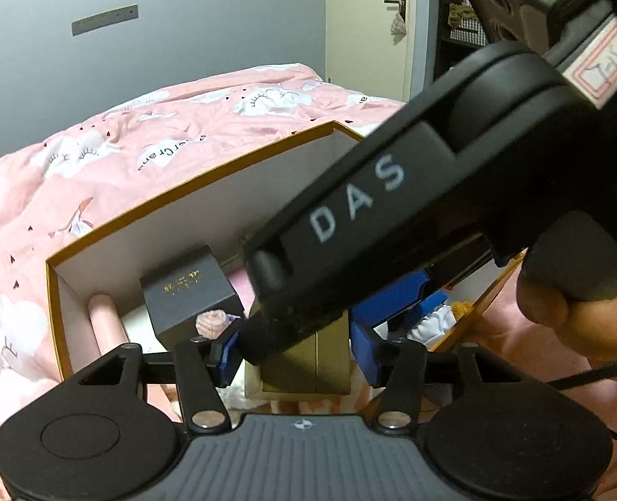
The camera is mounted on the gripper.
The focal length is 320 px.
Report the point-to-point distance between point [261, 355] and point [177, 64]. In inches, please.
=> Approximately 85.7 in
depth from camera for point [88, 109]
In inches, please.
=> Approximately 57.3 in
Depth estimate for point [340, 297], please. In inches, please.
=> Approximately 2.8 in
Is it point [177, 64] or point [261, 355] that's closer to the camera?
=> Point [261, 355]
